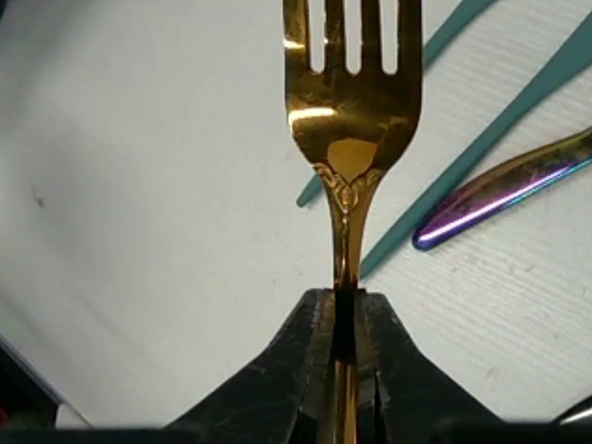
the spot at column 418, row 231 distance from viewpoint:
321 mm
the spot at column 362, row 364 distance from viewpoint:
101 mm
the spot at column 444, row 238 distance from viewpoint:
313 mm
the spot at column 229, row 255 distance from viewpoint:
411 mm
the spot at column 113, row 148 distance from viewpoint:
469 mm
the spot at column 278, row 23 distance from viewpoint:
359 mm
